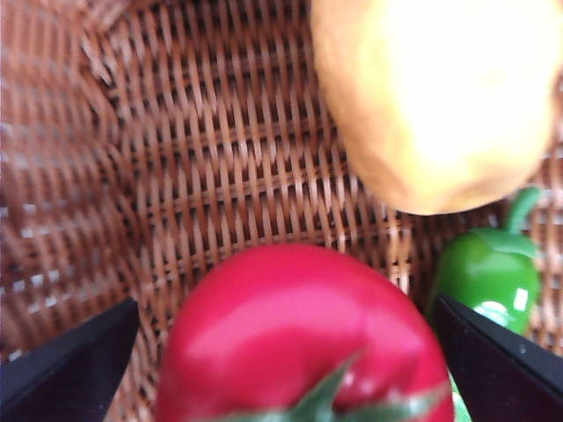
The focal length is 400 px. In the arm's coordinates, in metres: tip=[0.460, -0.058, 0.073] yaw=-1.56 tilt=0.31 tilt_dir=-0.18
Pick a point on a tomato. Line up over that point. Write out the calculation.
Tomato: pixel (303, 338)
Where the gripper would land: (291, 307)
Offset right in the image ~ 0.000 m
Offset up in the image ~ 0.004 m
Image right, in the arm's axes = (cos(yaw), sin(yaw)) = (cos(-1.56), sin(-1.56)) = (0.011, -1.000)
Image up, in the arm's axes = (-sin(yaw), cos(yaw)) = (1.000, 0.011)
Move = offset right * image right + offset up * image up = 0.000 * (0.011, -1.000) + 0.004 * (1.000, 0.011) = (0.004, 0.000) m
Target = tip + move = (0.460, -0.058) + (0.004, 0.000) = (0.464, -0.058) m
Distance to move = sqrt(0.004**2 + 0.000**2) = 0.004 m
Lined up before the move (within 0.02 m)? 0.004 < 0.02, so yes
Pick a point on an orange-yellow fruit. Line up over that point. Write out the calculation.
Orange-yellow fruit: pixel (436, 98)
Where the gripper would land: (291, 307)
Offset right in the image ~ 0.034 m
Offset up in the image ~ 0.058 m
Image right, in the arm's axes = (cos(yaw), sin(yaw)) = (cos(-1.56), sin(-1.56)) = (0.011, -1.000)
Image up, in the arm's axes = (-sin(yaw), cos(yaw)) = (1.000, 0.011)
Move = offset right * image right + offset up * image up = 0.034 * (0.011, -1.000) + 0.058 * (1.000, 0.011) = (0.058, -0.033) m
Target = tip + move = (0.460, -0.058) + (0.058, -0.033) = (0.518, -0.091) m
Distance to move = sqrt(0.058**2 + (-0.033)**2) = 0.067 m
Lined up before the move (within 0.02 m)? 0.067 >= 0.02, so no
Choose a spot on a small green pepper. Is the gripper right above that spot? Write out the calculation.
Small green pepper: pixel (488, 277)
Where the gripper would land: (291, 307)
Offset right in the image ~ 0.062 m
Offset up in the image ~ 0.008 m
Image right, in the arm's axes = (cos(yaw), sin(yaw)) = (cos(-1.56), sin(-1.56)) = (0.011, -1.000)
Image up, in the arm's axes = (-sin(yaw), cos(yaw)) = (1.000, 0.011)
Move = offset right * image right + offset up * image up = 0.062 * (0.011, -1.000) + 0.008 * (1.000, 0.011) = (0.009, -0.062) m
Target = tip + move = (0.460, -0.058) + (0.009, -0.062) = (0.469, -0.120) m
Distance to move = sqrt(0.009**2 + (-0.062)**2) = 0.063 m
Lined up (within 0.02 m)? 0.063 >= 0.02, so no
